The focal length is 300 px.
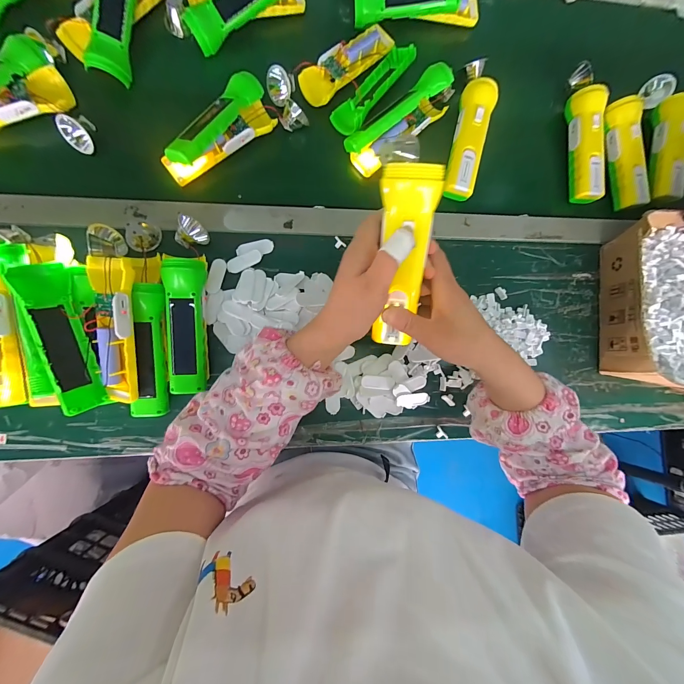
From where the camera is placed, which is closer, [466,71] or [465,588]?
[465,588]

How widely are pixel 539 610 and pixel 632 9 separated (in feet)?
3.096

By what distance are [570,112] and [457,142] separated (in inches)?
8.07

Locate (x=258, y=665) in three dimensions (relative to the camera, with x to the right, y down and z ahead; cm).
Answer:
(-4.5, 17.5, 16.3)

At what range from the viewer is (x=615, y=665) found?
0.159 meters

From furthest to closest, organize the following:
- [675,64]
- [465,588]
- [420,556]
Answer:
[675,64]
[420,556]
[465,588]

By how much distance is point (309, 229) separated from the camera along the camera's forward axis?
0.435m

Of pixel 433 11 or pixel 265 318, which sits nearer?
pixel 265 318

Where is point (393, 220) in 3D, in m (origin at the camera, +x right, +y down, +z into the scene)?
(0.045, -0.107, 0.264)

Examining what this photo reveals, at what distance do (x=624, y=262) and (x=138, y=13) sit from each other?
2.516ft

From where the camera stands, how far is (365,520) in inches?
10.52

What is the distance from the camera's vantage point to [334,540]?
0.244m

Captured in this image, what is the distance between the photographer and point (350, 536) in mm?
250

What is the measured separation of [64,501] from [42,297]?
2.334 feet

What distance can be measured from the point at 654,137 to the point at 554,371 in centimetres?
44.3

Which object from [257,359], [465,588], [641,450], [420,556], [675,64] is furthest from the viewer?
[641,450]

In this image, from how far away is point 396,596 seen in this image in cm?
20.4

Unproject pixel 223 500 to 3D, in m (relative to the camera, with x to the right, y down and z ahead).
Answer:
(-0.120, 0.160, 0.305)

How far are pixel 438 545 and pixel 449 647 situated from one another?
0.234 feet

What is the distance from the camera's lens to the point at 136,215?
1.333ft

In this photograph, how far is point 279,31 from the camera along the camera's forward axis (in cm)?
47.6

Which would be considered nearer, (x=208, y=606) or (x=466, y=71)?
(x=208, y=606)

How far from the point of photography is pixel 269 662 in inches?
6.50
